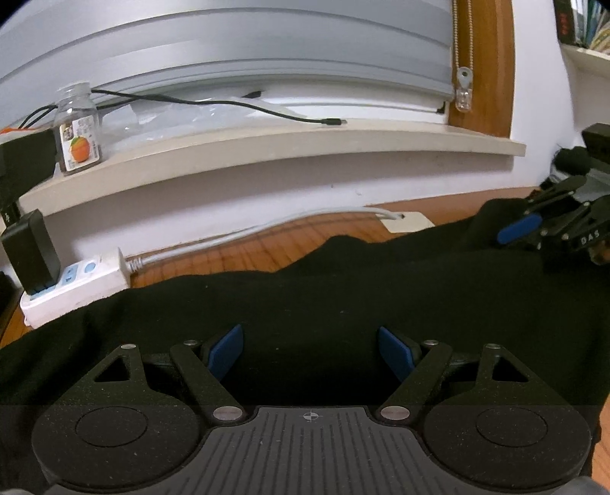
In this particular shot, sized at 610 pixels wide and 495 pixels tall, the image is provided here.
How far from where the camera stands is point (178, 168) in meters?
0.224

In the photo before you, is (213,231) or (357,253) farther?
(213,231)

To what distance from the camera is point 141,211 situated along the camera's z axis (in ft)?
0.862

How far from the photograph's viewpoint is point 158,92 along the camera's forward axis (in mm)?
263

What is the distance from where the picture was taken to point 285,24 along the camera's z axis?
27.9cm

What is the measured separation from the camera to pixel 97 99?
211 mm

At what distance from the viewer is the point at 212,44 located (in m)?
0.260

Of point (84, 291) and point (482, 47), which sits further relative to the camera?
point (482, 47)

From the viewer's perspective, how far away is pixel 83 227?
23.6cm

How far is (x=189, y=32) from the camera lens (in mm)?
239

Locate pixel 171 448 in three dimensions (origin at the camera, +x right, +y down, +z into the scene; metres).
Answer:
(-0.028, 0.037, 0.043)

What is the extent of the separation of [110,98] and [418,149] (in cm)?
37.8

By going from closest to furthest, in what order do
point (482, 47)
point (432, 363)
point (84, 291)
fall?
point (432, 363) → point (84, 291) → point (482, 47)

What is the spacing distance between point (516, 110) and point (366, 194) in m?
0.426

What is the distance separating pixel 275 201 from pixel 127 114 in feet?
0.699

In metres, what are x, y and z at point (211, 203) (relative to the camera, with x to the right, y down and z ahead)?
(-0.109, -0.062, 0.295)

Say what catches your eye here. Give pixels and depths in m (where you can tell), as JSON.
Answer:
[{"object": "windowsill", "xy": [267, 152], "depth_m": 0.253}, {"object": "white power strip", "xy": [76, 283], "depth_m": 0.189}, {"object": "wooden table", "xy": [236, 251], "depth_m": 0.285}, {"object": "black garment", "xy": [342, 289]}, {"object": "pale cover plate", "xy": [409, 222], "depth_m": 0.343}]

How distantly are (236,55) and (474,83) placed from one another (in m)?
0.417
